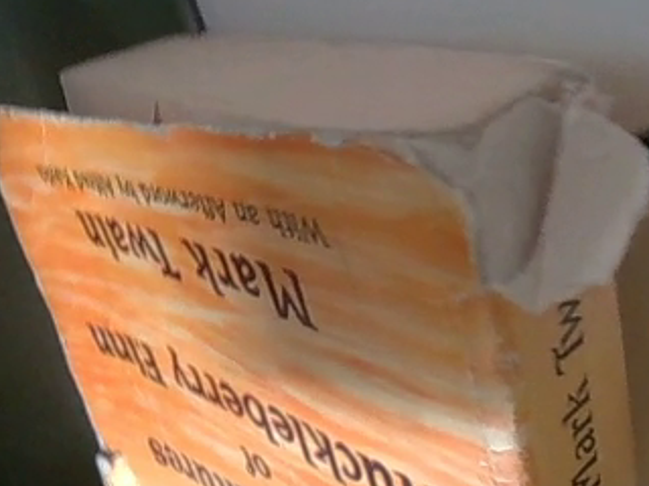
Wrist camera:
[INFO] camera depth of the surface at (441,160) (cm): 7.1
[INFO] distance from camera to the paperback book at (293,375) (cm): 10.1
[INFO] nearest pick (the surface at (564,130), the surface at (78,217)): surface at (564,130)
